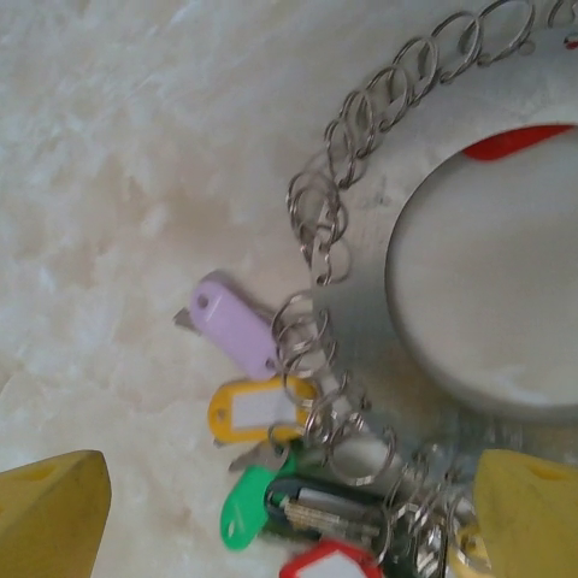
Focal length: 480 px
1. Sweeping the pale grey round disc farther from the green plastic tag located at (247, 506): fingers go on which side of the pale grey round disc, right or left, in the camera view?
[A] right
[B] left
[B]
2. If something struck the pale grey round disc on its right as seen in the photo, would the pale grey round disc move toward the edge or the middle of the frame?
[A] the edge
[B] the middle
[B]
